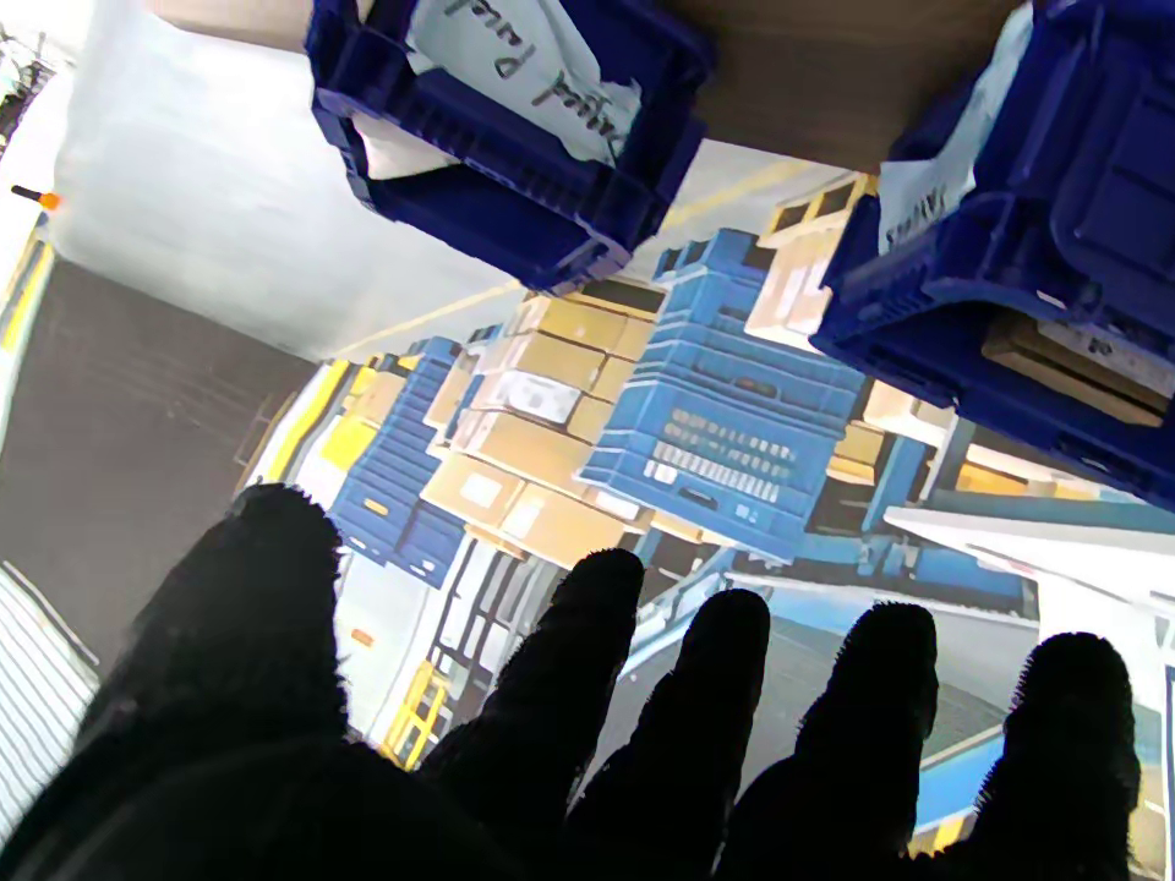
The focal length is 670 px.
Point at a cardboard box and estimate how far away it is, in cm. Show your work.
Position in the image: (1072, 367)
Opposite edges: (993, 326), (1167, 403)
Span in the image = √((1167 - 993)² + (403 - 326)²) = 190 px
Real span ≈ 10.6 cm
Distance from the camera = focal length × real span / span in the image = 670 × 10.6 / 190 = 37.4 cm
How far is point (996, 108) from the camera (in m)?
0.293
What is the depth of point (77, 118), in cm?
85.6
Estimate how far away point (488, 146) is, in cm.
36.2
